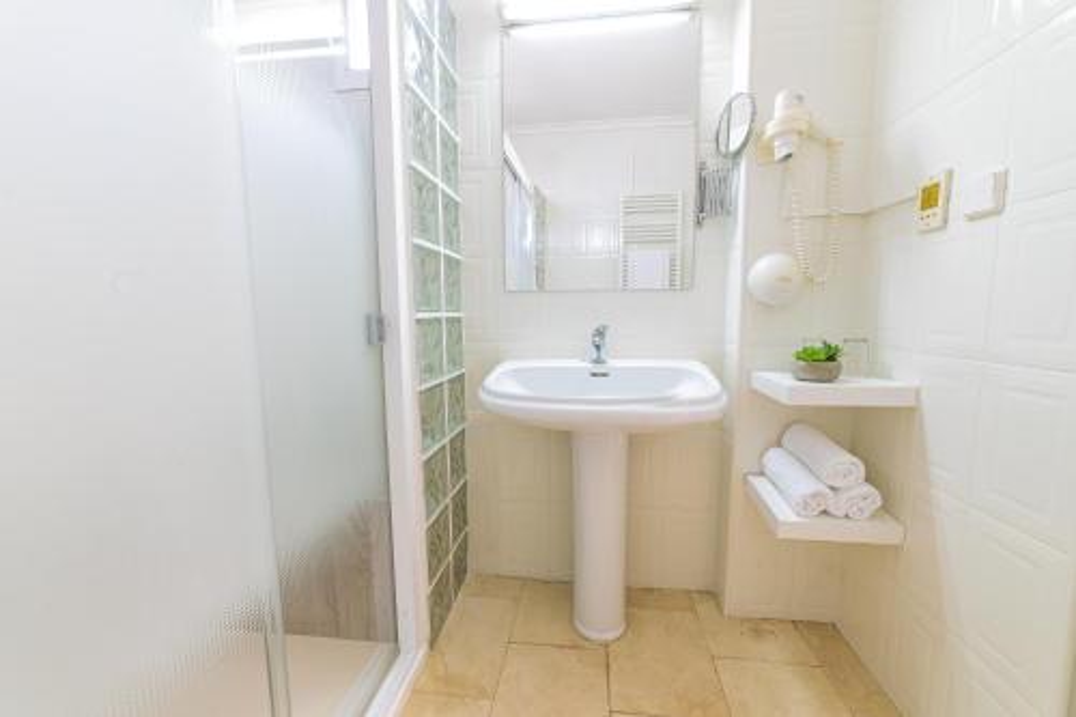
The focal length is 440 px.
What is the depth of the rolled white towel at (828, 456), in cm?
112.5
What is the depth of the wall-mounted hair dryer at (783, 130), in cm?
110.6
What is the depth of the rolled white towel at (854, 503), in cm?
108.6
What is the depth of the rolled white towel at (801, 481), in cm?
111.4
